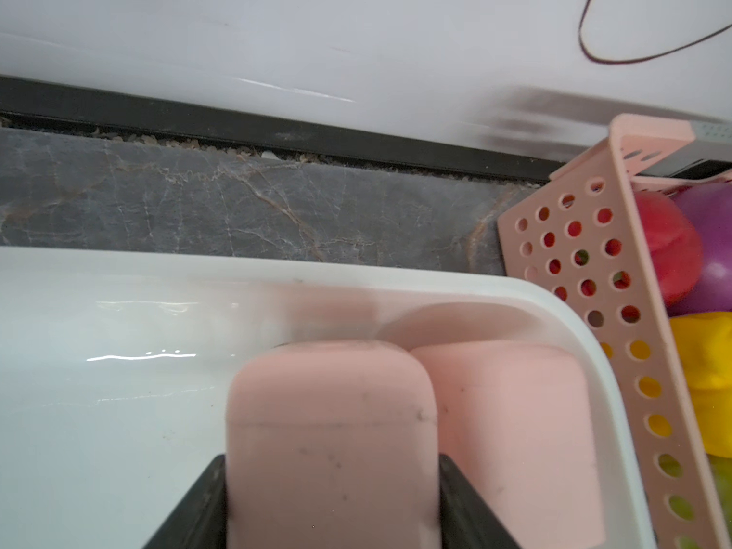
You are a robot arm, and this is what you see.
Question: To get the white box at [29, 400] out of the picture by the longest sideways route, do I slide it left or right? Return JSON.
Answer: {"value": "right"}

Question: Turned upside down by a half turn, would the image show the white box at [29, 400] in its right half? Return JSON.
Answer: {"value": "yes"}

